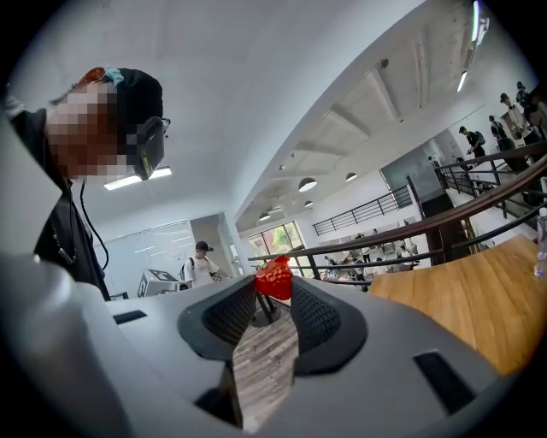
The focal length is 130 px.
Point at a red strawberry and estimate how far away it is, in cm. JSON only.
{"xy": [274, 278], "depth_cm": 10.8}
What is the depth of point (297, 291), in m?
0.096
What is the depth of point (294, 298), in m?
0.098
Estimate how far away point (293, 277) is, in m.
0.105
